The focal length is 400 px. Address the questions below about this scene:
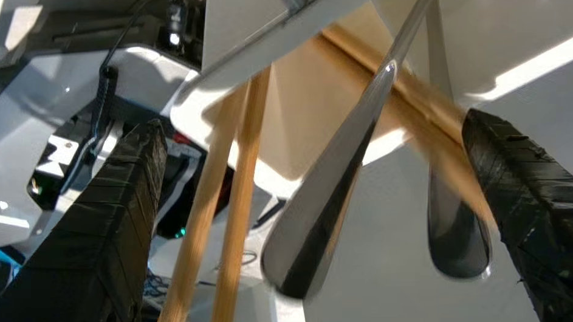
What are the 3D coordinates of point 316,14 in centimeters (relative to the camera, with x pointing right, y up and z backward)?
(0.9, 4.5, -11.9)

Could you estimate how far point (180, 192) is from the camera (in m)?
0.766

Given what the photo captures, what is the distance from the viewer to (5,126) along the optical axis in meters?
0.558

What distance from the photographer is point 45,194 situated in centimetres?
70.3

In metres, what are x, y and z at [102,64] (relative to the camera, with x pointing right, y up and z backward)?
(-0.236, 0.123, -0.497)

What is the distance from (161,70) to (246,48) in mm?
430

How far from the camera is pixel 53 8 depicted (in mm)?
685

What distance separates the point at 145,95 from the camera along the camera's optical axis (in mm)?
553

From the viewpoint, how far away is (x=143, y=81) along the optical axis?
0.534m

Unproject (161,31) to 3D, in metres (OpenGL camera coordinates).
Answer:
(-0.169, 0.175, -0.525)

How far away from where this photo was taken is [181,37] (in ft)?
1.727

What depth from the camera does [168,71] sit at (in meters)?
0.527

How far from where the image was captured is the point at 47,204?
713mm
